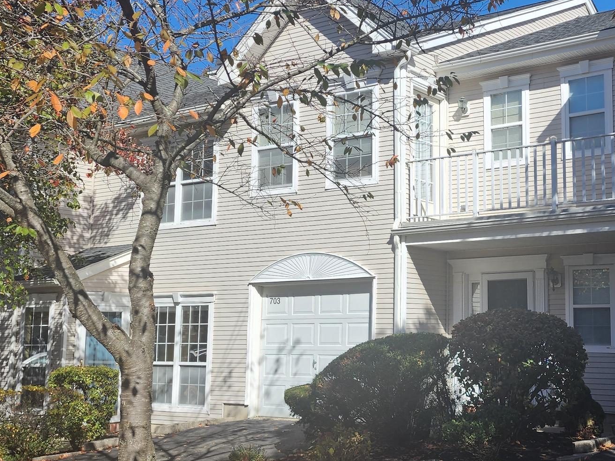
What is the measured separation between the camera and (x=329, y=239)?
1424 cm

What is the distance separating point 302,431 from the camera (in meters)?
12.5

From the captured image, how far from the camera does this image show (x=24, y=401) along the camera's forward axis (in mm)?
15237

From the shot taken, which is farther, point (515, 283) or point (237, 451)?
point (515, 283)

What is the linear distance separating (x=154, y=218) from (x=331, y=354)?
7.07m

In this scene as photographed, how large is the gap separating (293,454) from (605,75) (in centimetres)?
801

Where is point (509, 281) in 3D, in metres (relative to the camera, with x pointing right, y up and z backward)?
(3.59, -0.91, -14.02)

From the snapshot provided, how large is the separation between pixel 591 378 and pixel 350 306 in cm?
418

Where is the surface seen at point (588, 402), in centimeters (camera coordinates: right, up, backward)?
(377, -231, -1056)

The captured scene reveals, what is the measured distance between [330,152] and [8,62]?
7358mm

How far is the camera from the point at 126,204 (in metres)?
17.5

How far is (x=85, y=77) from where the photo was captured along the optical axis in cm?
836

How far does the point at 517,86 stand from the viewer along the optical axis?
14091 millimetres

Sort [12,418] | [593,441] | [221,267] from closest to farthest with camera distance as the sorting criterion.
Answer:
[593,441], [12,418], [221,267]

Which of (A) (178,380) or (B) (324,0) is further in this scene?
(A) (178,380)

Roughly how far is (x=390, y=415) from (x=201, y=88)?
1039cm

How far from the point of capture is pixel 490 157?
14.1 metres

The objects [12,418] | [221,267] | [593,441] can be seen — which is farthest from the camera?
[221,267]

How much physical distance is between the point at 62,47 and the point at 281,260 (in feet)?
29.1

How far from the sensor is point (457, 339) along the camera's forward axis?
10247 millimetres

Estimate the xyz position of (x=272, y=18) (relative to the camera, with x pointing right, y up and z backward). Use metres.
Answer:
(-0.66, 3.95, -14.74)

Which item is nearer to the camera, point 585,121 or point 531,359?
point 531,359

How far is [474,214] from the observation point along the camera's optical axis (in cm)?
1279
